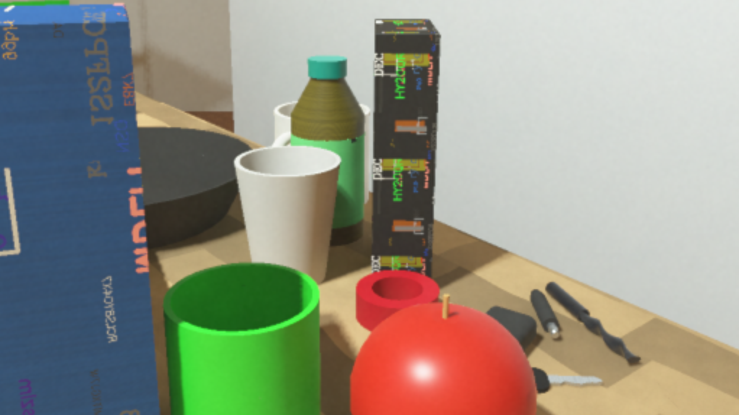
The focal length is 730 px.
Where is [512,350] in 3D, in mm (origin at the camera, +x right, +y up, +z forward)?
(59, -59, 308)

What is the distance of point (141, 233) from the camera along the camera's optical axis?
272mm

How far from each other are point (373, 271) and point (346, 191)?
87 millimetres

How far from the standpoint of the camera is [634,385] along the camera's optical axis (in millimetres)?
400

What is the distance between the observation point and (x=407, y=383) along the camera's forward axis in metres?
0.292

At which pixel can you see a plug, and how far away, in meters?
[545,313], 0.452 meters

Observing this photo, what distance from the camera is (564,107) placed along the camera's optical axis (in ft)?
3.031

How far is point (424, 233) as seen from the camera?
47.7cm

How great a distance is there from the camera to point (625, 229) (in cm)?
89.6

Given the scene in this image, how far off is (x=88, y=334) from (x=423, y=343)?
13.0cm

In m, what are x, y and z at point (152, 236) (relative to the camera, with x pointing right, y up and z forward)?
(-0.163, -0.021, 0.544)

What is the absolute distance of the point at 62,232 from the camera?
26.3 cm

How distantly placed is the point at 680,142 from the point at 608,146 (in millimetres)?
92

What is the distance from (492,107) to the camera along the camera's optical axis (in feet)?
3.342
